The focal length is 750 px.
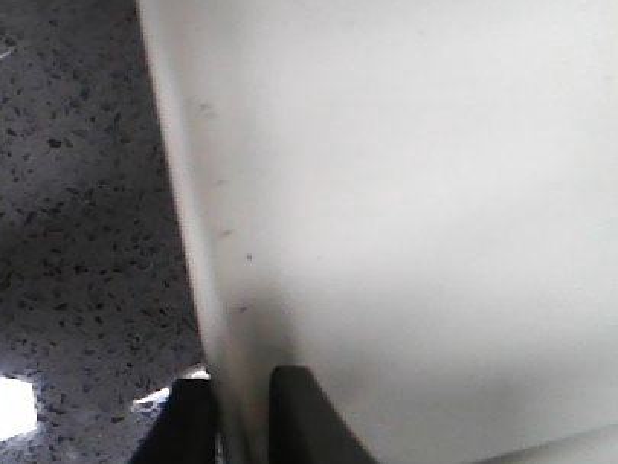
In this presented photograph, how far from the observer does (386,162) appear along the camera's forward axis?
14.8 centimetres

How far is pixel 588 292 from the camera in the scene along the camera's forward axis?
155 millimetres

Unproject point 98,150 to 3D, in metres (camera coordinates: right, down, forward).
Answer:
(-0.056, -0.022, 0.195)

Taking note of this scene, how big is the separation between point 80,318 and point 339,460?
0.123 metres

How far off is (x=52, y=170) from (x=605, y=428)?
140 mm

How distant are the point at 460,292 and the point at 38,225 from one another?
0.358 feet

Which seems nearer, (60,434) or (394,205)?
(394,205)

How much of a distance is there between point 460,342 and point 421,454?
0.022 metres

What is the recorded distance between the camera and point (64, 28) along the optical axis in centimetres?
19.2

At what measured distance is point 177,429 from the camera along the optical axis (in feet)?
0.306

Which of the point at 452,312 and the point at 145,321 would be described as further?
the point at 145,321

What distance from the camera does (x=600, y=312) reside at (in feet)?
0.508

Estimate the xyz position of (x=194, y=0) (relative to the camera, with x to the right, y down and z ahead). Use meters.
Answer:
(-0.022, -0.045, 0.145)

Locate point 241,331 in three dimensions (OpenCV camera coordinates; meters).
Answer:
(-0.012, 0.018, 0.134)

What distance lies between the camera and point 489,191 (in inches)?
5.99

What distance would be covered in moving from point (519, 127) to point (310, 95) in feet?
0.141

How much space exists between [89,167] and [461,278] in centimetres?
10.2

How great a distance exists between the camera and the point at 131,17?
0.196 metres

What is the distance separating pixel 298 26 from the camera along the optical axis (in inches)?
5.85

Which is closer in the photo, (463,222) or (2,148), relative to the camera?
(463,222)

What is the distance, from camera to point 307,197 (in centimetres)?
14.2
